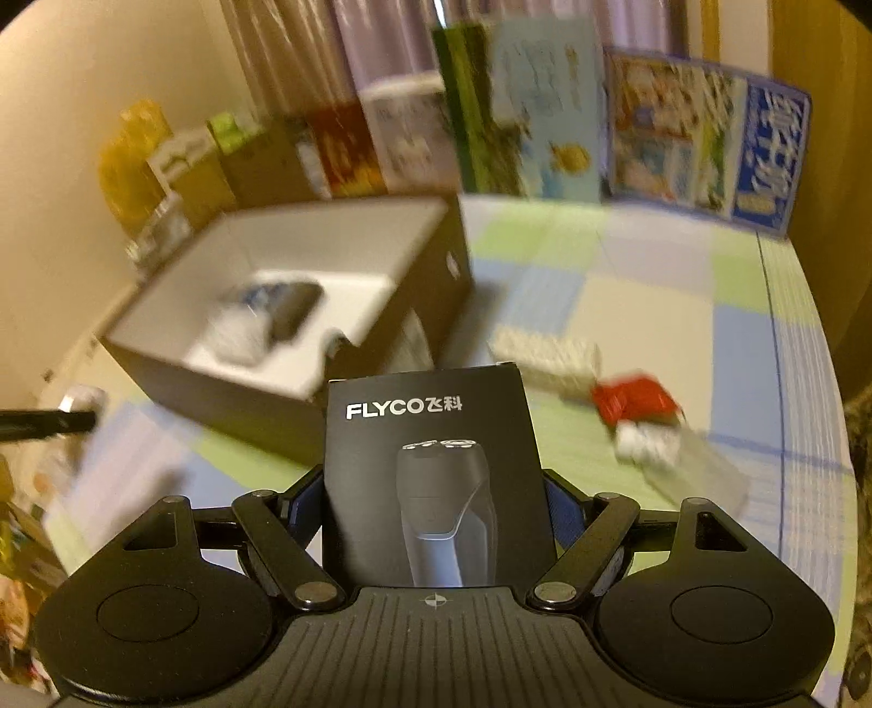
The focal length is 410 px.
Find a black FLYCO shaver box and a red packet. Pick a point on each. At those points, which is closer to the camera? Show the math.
Black FLYCO shaver box: pixel (430, 463), depth: about 12.2 cm
Red packet: pixel (635, 403), depth: about 27.0 cm
Comparison: 12.2 < 27.0
Closer to the camera: black FLYCO shaver box
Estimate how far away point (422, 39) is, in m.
1.043
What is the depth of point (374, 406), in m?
0.135
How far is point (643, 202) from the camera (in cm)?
48.3
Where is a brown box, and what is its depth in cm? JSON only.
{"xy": [381, 321], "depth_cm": 25.8}
